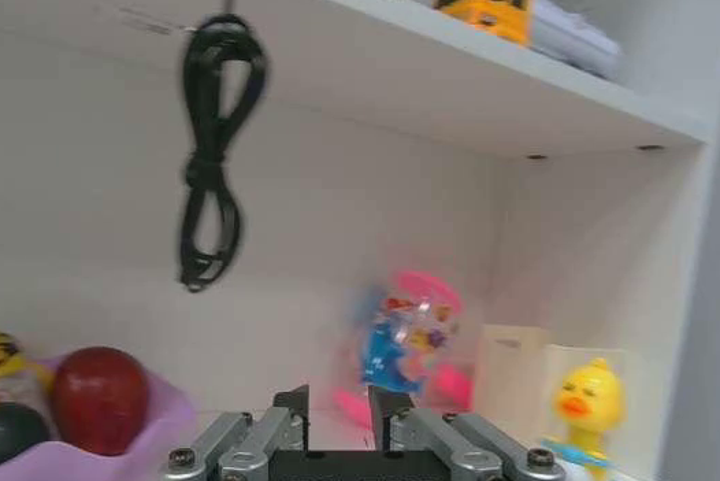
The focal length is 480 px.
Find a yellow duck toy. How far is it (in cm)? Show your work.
Position in the image: (587, 400)
Edge pixels: (574, 445), (606, 361)
Span in pixels = √((606 - 574)² + (445 - 361)²) = 90 px
Actual span ≈ 8.7 cm
Depth = focal length · actual span / span in pixels = 480 · 8.7 / 90 = 46.4 cm
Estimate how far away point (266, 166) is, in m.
0.52
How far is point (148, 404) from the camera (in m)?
0.42
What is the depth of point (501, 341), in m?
0.59
